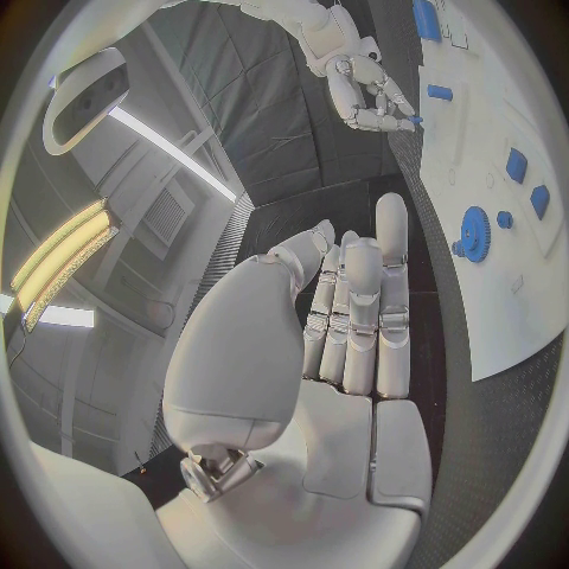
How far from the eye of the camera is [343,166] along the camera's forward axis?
104.2cm

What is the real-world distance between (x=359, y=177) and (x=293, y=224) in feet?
1.956

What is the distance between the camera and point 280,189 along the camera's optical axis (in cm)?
132.2

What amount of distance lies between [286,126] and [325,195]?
50.8 centimetres

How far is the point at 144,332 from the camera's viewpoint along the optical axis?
1.159 meters

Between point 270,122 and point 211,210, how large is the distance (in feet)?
4.142

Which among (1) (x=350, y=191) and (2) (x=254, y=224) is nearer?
(1) (x=350, y=191)

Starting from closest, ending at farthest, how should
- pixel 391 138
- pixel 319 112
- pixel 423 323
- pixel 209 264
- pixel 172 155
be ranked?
pixel 391 138
pixel 423 323
pixel 319 112
pixel 172 155
pixel 209 264

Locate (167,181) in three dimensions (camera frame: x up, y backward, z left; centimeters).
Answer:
(92.5, -136.5, 133.0)

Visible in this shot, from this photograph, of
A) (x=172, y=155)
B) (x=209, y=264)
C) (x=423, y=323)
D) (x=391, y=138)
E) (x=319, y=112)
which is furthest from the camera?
(x=209, y=264)

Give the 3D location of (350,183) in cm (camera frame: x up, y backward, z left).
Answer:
(62.1, -107.3, -47.5)

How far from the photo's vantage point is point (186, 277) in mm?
1521

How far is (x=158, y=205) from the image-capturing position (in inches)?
52.64

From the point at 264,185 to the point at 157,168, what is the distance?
4.258 feet

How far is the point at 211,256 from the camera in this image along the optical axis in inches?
63.90

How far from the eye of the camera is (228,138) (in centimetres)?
106.7

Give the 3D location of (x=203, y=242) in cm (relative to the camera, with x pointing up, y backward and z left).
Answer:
(40.4, -170.5, 97.7)

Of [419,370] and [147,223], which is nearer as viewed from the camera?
[419,370]

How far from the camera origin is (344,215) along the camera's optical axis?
3.163 feet

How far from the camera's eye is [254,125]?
978 mm

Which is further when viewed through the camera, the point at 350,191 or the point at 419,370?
the point at 350,191

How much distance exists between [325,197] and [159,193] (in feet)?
5.547

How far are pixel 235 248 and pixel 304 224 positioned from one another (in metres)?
0.682
